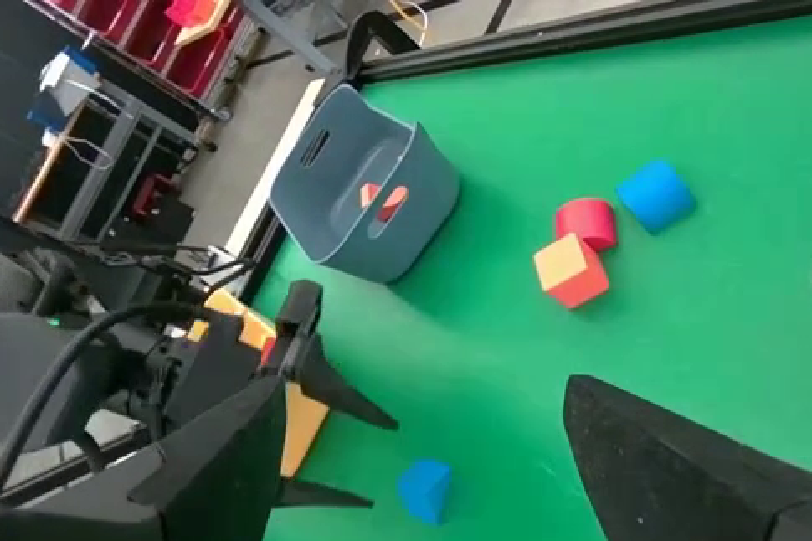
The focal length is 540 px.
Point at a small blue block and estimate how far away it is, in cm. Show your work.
Location: (657, 195)
Endpoints: (639, 173), (674, 222)
Apparent size = √((674 - 639)² + (222 - 173)²) = 60 px
Real size ≈ 3.5 cm
Distance = focal length × real size / apparent size = 540 × 3.5 / 60 = 31.5 cm
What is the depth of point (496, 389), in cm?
36.2
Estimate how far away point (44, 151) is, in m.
3.494
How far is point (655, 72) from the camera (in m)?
0.366
